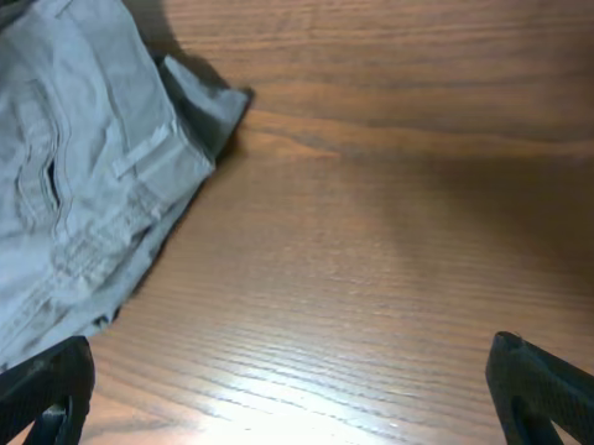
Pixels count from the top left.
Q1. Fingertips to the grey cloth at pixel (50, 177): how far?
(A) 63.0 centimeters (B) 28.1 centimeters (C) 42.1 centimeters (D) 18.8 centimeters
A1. (B)

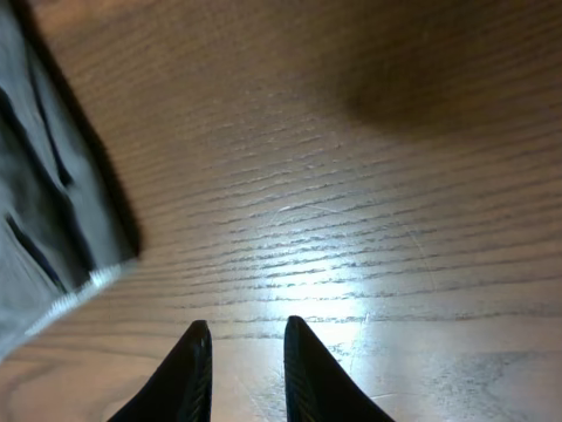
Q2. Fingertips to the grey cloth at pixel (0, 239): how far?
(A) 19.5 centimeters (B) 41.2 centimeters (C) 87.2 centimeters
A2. (A)

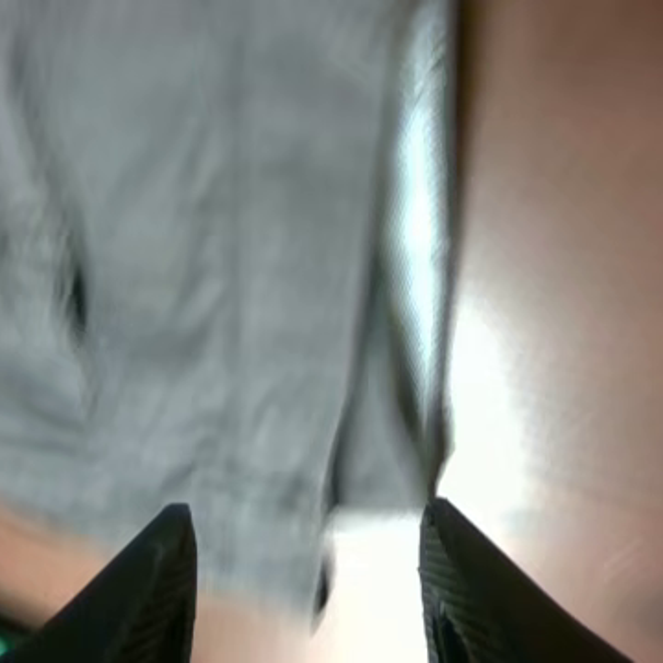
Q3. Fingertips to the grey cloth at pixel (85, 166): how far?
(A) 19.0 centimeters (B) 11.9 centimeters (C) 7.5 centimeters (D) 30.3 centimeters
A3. (A)

